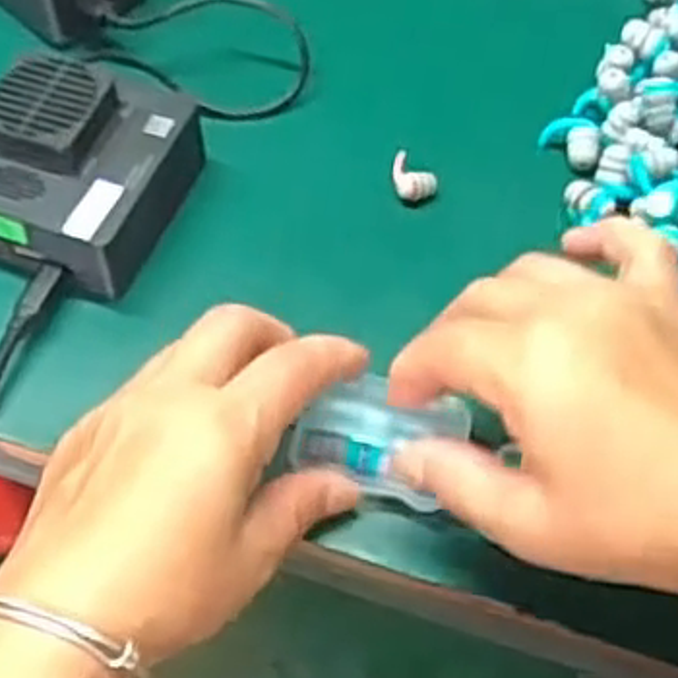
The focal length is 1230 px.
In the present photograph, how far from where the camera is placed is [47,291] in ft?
1.46

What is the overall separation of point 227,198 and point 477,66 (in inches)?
5.07

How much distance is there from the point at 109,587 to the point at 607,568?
132 millimetres

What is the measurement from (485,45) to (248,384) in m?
0.24

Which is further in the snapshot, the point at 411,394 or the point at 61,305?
the point at 61,305

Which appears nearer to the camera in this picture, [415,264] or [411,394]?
[411,394]

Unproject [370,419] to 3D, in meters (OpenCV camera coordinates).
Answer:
(0.010, 0.025, 0.387)

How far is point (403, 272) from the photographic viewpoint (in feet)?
1.65

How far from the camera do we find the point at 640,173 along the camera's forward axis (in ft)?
1.50

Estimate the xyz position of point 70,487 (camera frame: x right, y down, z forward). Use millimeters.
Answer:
(-77, 42, 349)

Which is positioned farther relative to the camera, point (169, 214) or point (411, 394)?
point (169, 214)

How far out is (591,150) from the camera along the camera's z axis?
0.48 meters

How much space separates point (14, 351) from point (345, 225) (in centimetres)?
14.6

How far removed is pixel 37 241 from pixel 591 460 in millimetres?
228

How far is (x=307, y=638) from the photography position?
1163 mm

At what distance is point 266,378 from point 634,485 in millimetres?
113

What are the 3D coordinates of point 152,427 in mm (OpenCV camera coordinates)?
(-53, 25, 347)

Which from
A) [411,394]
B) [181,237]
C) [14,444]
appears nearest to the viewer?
[411,394]

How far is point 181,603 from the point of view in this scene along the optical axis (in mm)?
331

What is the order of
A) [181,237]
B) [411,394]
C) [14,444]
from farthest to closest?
[181,237] → [14,444] → [411,394]

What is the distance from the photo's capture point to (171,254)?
0.48 metres

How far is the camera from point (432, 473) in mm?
360

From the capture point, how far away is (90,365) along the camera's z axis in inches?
17.78
